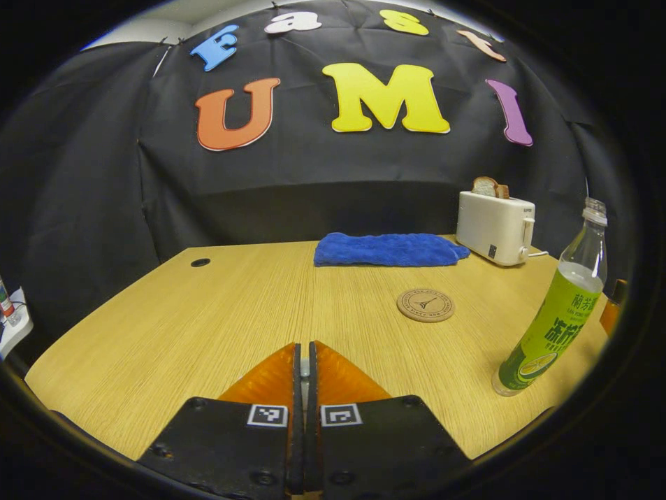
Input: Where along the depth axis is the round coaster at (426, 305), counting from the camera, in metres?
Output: 0.29 m
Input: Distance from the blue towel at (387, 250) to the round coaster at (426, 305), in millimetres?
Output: 213 mm
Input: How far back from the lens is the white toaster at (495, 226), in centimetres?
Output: 38 cm
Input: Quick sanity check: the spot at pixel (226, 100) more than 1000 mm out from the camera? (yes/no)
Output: No
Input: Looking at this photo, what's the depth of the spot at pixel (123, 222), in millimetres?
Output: 510 mm
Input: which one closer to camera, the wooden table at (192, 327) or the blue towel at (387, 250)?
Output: The wooden table
